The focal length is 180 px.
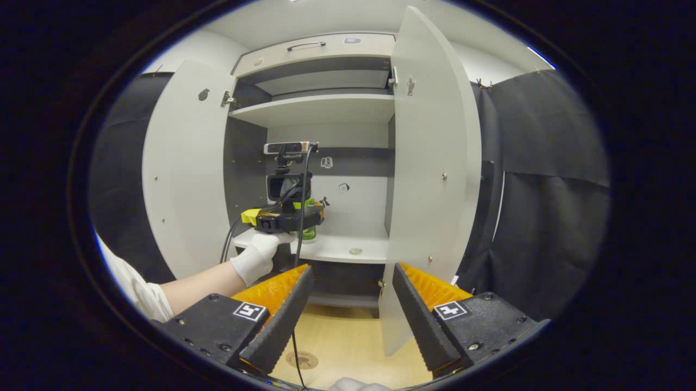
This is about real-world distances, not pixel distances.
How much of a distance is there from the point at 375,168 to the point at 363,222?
0.22 metres

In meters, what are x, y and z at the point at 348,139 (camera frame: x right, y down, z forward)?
(-0.002, -0.228, 0.562)

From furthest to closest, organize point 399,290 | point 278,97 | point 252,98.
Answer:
point 278,97, point 252,98, point 399,290

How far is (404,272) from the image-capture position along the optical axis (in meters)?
0.12

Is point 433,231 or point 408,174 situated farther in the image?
point 408,174

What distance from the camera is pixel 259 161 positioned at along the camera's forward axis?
21.98 inches

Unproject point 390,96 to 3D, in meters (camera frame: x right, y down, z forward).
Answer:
(0.100, -0.283, 0.350)

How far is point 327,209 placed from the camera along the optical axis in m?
0.61

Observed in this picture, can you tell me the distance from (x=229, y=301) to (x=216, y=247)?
426 millimetres

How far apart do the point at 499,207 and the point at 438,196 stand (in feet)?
3.47

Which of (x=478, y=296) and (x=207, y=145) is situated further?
(x=207, y=145)

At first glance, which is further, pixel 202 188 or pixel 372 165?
pixel 372 165

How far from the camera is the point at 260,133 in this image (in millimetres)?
540

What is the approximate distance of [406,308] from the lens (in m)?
0.10

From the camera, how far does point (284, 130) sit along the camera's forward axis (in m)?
0.58

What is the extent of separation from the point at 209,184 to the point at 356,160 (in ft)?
1.51

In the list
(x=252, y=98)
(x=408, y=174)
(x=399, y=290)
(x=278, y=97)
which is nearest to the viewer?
(x=399, y=290)

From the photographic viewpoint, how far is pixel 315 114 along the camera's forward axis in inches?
18.38

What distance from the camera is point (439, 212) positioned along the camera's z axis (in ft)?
0.53

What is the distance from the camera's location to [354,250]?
1.432ft

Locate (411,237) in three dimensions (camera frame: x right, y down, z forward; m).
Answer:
(0.094, 0.066, 0.245)

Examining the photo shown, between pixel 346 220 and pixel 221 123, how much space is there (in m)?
0.55

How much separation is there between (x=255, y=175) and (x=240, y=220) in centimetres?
18.6
